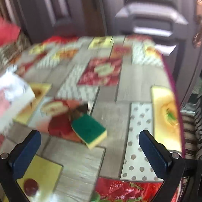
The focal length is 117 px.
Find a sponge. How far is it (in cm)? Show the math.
Pixel: (89, 131)
Edge pixels: (79, 137), (97, 121)
Span in the image = √((97 - 79)² + (137 - 121)²) = 24 px
Real span ≈ 4.4 cm
Distance = focal length × real span / span in the image = 117 × 4.4 / 24 = 21.5 cm
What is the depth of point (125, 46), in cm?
44.9
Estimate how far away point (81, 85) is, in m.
0.332
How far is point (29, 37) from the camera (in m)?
0.783
